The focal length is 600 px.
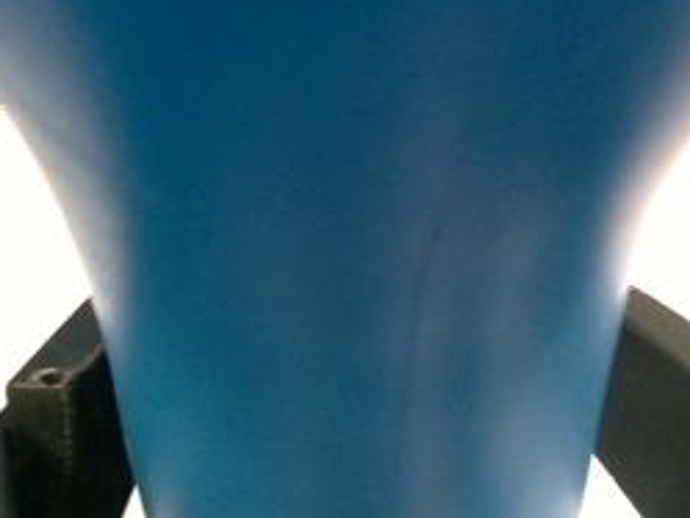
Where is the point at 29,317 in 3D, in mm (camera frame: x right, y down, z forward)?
(-107, 20, 196)

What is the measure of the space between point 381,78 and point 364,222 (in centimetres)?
1.1

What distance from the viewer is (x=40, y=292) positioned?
8.10 inches

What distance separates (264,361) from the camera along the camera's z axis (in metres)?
0.048

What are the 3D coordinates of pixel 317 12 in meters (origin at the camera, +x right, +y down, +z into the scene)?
(-0.002, -0.018, 0.044)

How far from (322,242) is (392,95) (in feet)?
0.039

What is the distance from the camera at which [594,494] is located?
148 mm

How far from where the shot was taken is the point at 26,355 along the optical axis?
183 millimetres

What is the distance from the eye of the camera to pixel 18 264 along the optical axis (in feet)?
0.713

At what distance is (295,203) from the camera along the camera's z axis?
4.1 cm

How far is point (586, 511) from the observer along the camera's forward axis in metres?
0.145

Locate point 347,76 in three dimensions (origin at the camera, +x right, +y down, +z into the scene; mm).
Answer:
(0, -14, 46)

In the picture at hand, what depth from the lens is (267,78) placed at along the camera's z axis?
4.2cm

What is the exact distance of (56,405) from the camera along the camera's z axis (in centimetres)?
6.5

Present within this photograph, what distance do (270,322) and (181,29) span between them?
24 millimetres

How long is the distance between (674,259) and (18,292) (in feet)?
0.758
